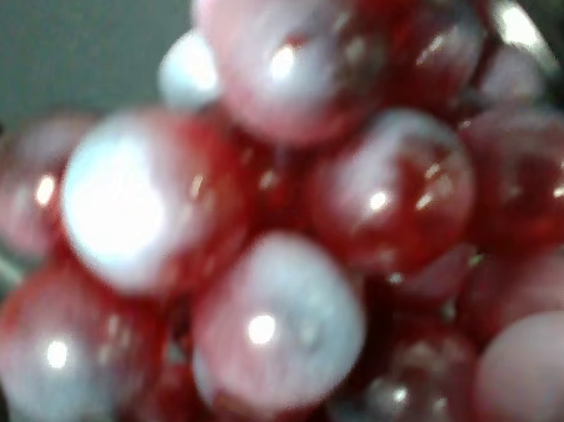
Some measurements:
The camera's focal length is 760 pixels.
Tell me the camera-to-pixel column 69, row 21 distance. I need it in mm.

417

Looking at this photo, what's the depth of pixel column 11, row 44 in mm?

411

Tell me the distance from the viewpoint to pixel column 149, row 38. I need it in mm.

418

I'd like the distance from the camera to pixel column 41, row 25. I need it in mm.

415

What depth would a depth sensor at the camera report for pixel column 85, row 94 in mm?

409

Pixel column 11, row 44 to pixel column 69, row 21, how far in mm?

33

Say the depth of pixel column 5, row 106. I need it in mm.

404

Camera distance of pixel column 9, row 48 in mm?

411

